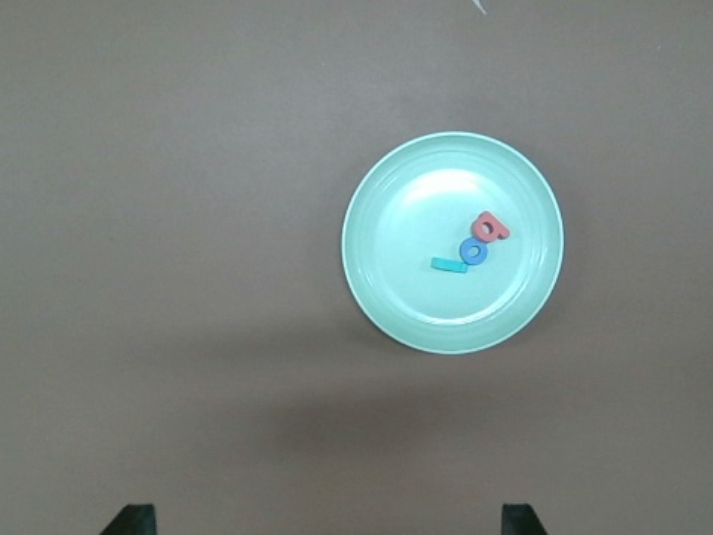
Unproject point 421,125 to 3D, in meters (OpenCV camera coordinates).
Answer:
(0.059, -0.128, 0.534)

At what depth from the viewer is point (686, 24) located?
1.728ft

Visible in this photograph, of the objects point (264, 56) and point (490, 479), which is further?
point (490, 479)

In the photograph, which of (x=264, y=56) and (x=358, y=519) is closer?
(x=264, y=56)

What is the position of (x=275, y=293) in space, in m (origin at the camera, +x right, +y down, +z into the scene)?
(-0.076, 0.024, 0.548)

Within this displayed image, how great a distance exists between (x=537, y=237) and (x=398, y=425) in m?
0.221

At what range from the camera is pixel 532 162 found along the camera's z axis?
1.765 feet

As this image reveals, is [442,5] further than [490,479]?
No

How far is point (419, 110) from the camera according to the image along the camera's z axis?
53.3cm

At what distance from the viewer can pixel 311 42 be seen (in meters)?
0.527

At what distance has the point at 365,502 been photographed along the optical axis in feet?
1.861

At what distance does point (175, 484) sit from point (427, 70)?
18.09 inches

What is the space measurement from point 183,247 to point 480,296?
0.279 m

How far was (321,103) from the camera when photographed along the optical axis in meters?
0.532

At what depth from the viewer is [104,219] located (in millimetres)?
542

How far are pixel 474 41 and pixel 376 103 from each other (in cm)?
10.3

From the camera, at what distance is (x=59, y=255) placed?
1.786ft

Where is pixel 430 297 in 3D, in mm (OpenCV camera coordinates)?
(69, 28, 543)

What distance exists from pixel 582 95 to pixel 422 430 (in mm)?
346

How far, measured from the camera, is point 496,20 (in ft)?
1.725

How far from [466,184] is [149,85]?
297 millimetres
